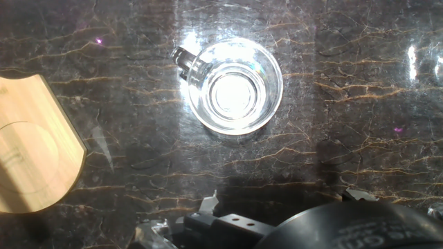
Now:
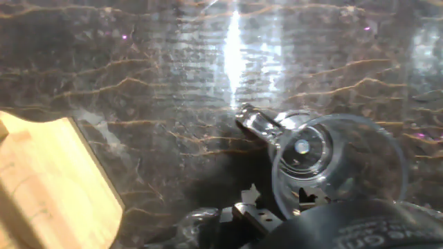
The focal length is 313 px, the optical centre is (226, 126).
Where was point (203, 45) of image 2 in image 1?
[151, 14]
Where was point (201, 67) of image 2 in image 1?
[149, 32]
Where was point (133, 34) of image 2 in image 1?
[95, 7]
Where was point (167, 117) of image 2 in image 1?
[122, 73]
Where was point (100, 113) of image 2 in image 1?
[67, 72]
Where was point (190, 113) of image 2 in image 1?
[141, 70]
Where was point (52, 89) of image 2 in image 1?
[28, 53]
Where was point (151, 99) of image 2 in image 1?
[109, 59]
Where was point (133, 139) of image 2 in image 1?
[94, 93]
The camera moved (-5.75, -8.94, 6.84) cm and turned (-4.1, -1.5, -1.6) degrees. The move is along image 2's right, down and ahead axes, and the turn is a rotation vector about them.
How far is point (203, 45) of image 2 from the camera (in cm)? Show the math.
Same point in image 1: (151, 14)
Lens distortion: small
Corrected for the turn = (151, 14) rotated by (4.1, 1.5, 1.6) degrees = (161, -13)
Shift in y = -13 - 45 = -58 px
Pixels from centre = -13 - 126 = -139 px
Depth = (focal length × move down - pixels from centre × move ahead) / shift = (313 × (-8.94) - (-139) × 6.84) / (-58) = (-2798.22 - (-950.76)) / (-58) = -1847.46 / (-58) = 31.9 cm
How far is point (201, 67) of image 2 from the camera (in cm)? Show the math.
Same point in image 1: (149, 32)
Lens distortion: small
Corrected for the turn = (149, 32) rotated by (4.1, 1.5, 1.6) degrees = (159, 6)
Shift in y = 6 - 67 = -61 px
Pixels from centre = 6 - 126 = -120 px
Depth = (focal length × move down - pixels from centre × move ahead) / shift = (313 × (-8.94) - (-120) × 6.84) / (-61) = (-2798.22 - (-820.8)) / (-61) = -1977.42 / (-61) = 32.4 cm
